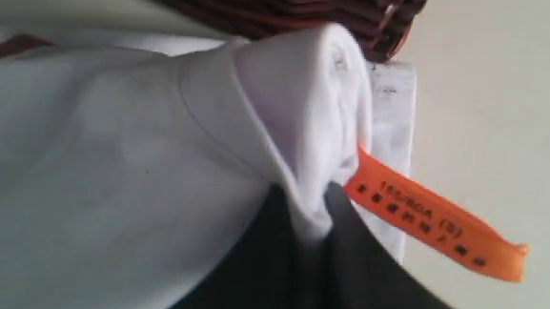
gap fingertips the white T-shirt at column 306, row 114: 3 cm
